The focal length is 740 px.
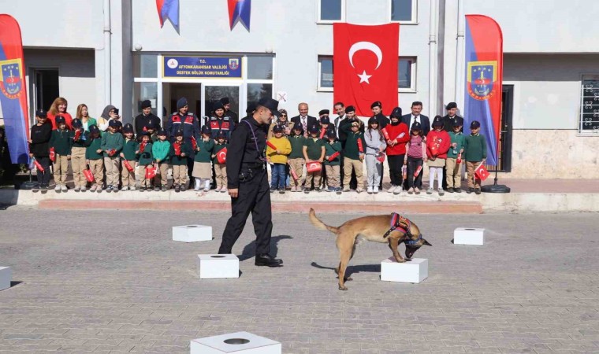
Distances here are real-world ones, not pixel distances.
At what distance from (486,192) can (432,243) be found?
5388mm

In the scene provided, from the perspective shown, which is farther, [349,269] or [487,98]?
[487,98]

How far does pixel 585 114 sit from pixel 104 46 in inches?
565

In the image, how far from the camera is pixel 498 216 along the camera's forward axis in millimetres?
16062

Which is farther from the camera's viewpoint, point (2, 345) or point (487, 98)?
point (487, 98)

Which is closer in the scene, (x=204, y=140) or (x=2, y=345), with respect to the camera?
(x=2, y=345)

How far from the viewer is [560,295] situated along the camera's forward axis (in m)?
8.34

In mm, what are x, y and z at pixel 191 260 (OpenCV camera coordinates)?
(-1501, 1171, 10383)

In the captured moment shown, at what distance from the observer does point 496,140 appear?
57.0 ft

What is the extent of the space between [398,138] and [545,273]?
748 cm

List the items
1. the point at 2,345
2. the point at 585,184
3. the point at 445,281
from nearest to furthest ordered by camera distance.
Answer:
the point at 2,345, the point at 445,281, the point at 585,184

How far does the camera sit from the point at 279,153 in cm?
1678

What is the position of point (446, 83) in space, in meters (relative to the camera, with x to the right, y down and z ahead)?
(4.11, -2.61, 20.83)

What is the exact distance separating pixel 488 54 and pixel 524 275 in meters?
9.08

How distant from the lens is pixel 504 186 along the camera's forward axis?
56.1 feet

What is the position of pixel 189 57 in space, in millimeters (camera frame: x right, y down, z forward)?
(-3250, -3529, 22000)

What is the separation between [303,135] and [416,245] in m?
8.82

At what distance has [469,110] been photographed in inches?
686

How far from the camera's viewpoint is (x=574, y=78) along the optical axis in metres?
22.5

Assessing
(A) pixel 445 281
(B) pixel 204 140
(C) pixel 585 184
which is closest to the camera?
(A) pixel 445 281

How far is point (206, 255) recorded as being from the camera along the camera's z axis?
9578 mm

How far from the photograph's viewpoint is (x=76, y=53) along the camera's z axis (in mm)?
22375

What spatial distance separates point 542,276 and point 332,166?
813cm
